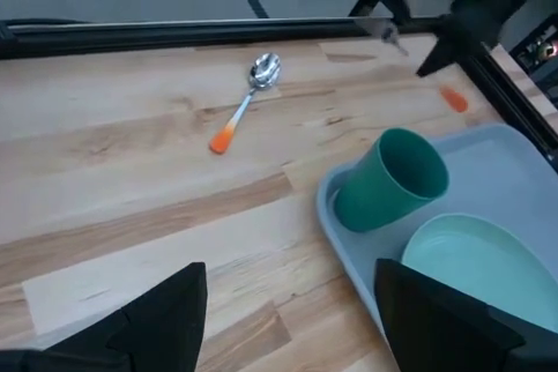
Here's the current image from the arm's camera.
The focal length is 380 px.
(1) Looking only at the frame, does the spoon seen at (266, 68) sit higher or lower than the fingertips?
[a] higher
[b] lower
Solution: [a] higher
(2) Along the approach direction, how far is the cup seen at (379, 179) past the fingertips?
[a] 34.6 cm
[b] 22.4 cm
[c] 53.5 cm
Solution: [b] 22.4 cm
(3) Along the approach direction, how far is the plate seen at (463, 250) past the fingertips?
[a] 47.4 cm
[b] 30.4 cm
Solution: [b] 30.4 cm
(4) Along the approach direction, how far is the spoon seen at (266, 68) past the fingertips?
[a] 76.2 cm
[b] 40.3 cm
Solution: [b] 40.3 cm
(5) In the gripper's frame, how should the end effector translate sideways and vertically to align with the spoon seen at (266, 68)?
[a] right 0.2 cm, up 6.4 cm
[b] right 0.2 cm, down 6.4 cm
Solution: [a] right 0.2 cm, up 6.4 cm
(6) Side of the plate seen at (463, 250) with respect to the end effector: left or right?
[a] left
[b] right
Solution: [b] right
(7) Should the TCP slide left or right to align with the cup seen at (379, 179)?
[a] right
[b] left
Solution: [a] right
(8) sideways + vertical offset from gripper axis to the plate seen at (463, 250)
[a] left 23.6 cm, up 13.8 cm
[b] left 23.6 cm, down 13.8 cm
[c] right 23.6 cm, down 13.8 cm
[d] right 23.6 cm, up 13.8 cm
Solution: [c] right 23.6 cm, down 13.8 cm
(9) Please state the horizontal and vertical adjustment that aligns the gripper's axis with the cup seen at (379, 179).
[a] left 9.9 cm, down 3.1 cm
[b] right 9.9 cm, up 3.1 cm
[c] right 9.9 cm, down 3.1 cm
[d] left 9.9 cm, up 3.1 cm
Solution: [c] right 9.9 cm, down 3.1 cm
